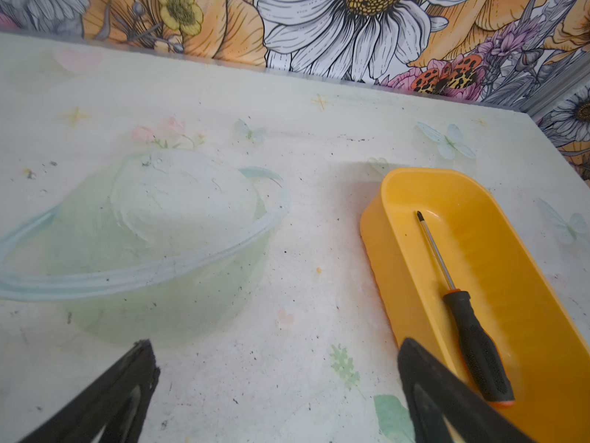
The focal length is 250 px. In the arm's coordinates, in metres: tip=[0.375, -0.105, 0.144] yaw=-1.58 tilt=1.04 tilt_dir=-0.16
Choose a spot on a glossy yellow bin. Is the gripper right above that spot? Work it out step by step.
Glossy yellow bin: at (563, 409)
Going straight down, the gripper lands at: (237, 371)
Error right in the picture ≈ 0.292 m
Error up in the picture ≈ -0.029 m
Picture right, in the arm's axes = (cos(yaw), sin(yaw)) = (cos(-1.58), sin(-1.58)) = (-0.009, -1.000)
Picture up, in the arm's axes = (-sin(yaw), cos(yaw)) = (1.000, -0.009)
Move = error right · picture right + error up · picture up = 0.292 · (-0.009, -1.000) + (-0.029) · (1.000, -0.009) = (-0.032, -0.292) m
New position = tip + move = (0.375, -0.105) + (-0.032, -0.292) = (0.343, -0.397) m
Distance to move = √((-0.032)² + (-0.292)²) = 0.294 m
Lined up (within 0.02 m)? 0.294 ≥ 0.02, so no
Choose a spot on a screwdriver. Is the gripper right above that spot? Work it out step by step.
Screwdriver: at (479, 351)
Going straight down, the gripper lands at: (237, 371)
Error right in the picture ≈ 0.237 m
Error up in the picture ≈ 0.015 m
Picture right, in the arm's axes = (cos(yaw), sin(yaw)) = (cos(-1.58), sin(-1.58)) = (-0.009, -1.000)
Picture up, in the arm's axes = (-sin(yaw), cos(yaw)) = (1.000, -0.009)
Move = error right · picture right + error up · picture up = 0.237 · (-0.009, -1.000) + 0.015 · (1.000, -0.009) = (0.013, -0.237) m
New position = tip + move = (0.375, -0.105) + (0.013, -0.237) = (0.388, -0.342) m
Distance to move = √(0.013² + (-0.237)²) = 0.237 m
Lined up (within 0.02 m)? 0.237 ≥ 0.02, so no
